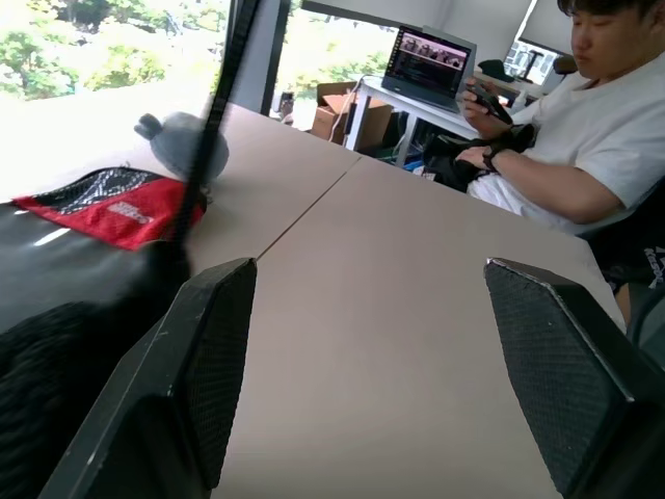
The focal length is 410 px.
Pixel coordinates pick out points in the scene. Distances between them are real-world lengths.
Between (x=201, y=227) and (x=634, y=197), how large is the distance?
2.624 ft

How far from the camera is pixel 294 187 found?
50.0 cm

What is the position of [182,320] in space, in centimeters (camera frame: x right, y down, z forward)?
(-2.5, 1.1, 6.8)

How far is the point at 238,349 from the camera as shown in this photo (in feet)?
0.280

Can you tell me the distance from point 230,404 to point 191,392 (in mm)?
19

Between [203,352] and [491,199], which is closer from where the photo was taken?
[203,352]

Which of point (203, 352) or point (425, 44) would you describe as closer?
point (203, 352)

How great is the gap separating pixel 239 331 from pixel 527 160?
0.907 m

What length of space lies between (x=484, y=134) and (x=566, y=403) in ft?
3.302

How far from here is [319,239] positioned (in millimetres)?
416

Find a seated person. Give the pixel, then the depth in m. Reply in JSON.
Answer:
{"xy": [581, 134], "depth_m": 0.831}

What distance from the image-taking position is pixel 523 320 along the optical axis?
0.084m

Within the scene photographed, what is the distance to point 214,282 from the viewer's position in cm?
7.8

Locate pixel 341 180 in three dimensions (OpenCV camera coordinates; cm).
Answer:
(1.2, -9.7, 55.7)

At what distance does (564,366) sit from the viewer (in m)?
0.069

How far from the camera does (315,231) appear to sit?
0.427 meters

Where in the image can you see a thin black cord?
(203,157)

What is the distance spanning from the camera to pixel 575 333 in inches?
2.64

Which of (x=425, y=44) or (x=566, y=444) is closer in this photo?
(x=566, y=444)
